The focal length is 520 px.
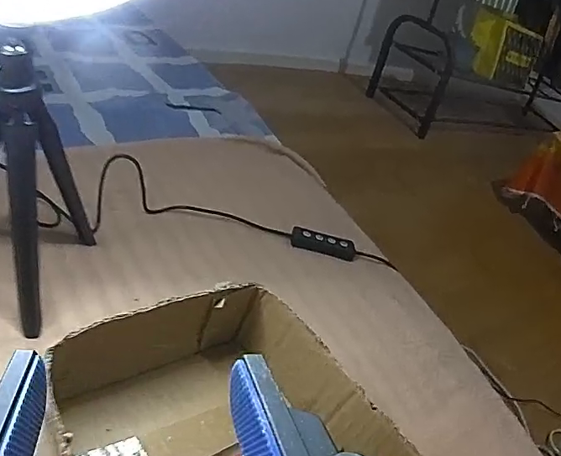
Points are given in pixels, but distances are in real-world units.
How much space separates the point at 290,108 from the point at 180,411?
4.916ft

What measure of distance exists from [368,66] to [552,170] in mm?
1052

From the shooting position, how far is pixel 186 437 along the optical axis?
0.31 metres

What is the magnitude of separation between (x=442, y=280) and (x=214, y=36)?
118.7 centimetres

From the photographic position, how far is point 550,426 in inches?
36.66

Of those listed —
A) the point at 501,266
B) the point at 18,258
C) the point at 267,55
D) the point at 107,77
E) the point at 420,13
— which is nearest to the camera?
the point at 18,258

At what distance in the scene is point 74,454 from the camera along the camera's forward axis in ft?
0.89

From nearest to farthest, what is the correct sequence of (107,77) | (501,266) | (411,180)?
(107,77) < (501,266) < (411,180)

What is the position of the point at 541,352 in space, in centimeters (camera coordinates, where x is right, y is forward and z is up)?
(65.0, 111.7, -28.4)

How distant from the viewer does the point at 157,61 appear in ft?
2.84

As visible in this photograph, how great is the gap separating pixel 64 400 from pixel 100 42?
30.12 inches

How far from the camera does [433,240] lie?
4.392ft

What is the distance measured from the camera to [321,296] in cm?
48.1

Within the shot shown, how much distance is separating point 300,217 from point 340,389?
0.27 metres

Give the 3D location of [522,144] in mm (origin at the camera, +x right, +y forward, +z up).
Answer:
(1230, 2355, 401)

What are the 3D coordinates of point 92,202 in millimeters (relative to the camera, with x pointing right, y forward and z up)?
(-181, 480, 25)

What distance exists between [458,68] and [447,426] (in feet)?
5.91

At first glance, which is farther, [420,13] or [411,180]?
[420,13]

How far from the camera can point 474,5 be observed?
2.02m

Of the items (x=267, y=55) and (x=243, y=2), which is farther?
(x=267, y=55)

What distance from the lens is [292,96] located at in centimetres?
181.9

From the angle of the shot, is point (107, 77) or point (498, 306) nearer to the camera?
point (107, 77)

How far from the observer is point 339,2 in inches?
78.95
